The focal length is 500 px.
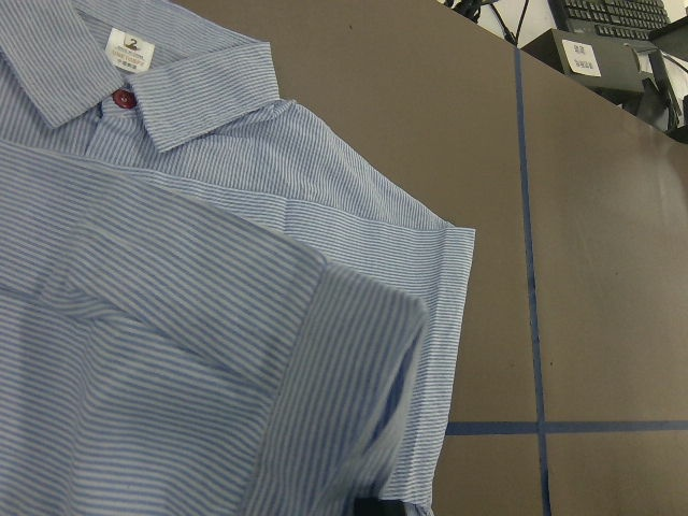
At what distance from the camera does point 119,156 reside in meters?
0.290

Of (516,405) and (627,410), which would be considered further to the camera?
(627,410)

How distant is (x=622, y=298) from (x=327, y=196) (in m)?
0.392

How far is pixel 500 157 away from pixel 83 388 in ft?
1.356

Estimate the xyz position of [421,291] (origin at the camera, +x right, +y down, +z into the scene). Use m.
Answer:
(0.060, 0.024, 0.387)

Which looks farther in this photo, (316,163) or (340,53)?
(340,53)

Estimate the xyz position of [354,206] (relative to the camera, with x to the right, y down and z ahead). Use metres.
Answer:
(0.007, -0.041, 0.381)

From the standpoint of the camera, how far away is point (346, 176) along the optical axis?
0.375 meters

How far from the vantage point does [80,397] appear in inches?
9.12

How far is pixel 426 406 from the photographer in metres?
0.356

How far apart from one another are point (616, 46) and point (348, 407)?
839 millimetres

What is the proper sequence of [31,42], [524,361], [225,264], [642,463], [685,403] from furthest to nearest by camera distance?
[685,403]
[642,463]
[524,361]
[31,42]
[225,264]

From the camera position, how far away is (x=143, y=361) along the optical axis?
0.223m

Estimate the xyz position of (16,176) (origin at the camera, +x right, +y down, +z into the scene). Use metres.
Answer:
(-0.167, -0.043, 0.254)

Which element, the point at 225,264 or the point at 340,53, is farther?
the point at 340,53

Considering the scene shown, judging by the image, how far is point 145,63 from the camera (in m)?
0.313

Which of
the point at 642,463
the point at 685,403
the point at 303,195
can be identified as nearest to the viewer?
the point at 303,195

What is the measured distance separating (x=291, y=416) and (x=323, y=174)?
0.215m

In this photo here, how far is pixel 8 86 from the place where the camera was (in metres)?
0.267

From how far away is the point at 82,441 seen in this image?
22.5 cm

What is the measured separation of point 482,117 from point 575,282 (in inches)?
7.70

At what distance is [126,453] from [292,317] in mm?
96

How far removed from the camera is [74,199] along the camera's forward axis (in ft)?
0.838
